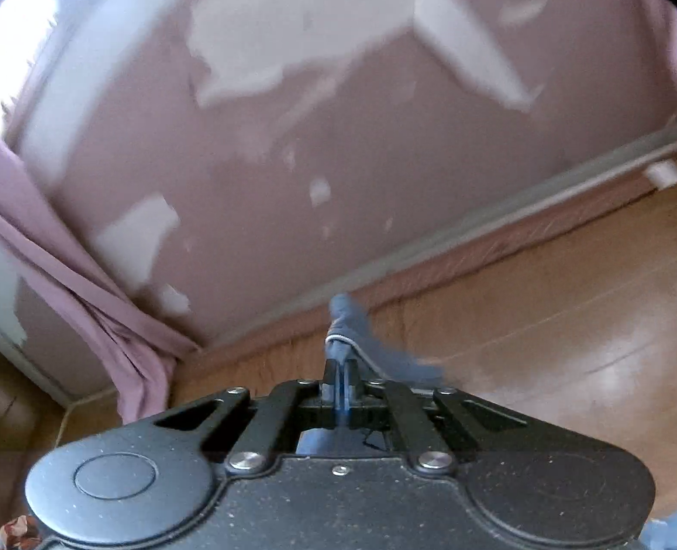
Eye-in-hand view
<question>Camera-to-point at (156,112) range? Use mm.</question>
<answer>Looks like 333 millimeters.</answer>
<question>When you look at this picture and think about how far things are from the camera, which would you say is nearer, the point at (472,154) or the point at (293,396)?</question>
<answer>It looks like the point at (293,396) is nearer.</answer>
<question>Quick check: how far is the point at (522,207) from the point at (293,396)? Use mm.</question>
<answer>They're about 323 millimeters apart.</answer>
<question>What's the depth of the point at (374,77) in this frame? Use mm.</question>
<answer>The depth is 296 millimeters.</answer>
